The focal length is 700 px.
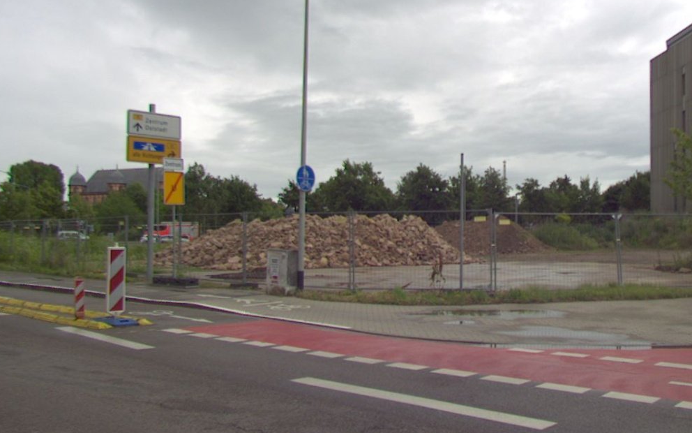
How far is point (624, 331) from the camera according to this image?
34.9 ft

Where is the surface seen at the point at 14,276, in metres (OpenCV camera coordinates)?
(-11.88, 2.12, 27.75)

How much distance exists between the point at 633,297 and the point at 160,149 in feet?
46.5

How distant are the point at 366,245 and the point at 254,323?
1928 centimetres

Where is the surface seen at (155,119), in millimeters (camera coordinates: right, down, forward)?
(-5509, -2810, 21789)

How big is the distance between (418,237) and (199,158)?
14.8 meters

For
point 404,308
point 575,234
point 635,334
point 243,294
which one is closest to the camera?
point 635,334

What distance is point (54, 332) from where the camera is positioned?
37.3 ft

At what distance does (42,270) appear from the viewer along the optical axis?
93.4 feet

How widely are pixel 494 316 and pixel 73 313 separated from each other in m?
7.93

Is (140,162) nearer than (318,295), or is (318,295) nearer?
(318,295)

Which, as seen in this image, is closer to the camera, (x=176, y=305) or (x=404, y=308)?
(x=404, y=308)

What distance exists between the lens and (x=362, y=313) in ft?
44.3

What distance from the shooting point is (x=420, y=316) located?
516 inches

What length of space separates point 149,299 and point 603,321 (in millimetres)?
10483

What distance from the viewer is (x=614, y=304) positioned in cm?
1441

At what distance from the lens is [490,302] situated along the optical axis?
49.5 feet

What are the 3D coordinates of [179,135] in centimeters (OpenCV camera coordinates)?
(-486, -238, 2198)

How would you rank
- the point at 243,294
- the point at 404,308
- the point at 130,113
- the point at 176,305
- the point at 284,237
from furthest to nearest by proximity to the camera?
the point at 284,237 > the point at 130,113 > the point at 243,294 > the point at 176,305 > the point at 404,308

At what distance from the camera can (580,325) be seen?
448 inches

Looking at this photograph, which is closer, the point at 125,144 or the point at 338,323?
the point at 338,323

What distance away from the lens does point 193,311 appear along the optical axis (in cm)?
1465

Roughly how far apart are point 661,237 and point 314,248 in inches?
1366
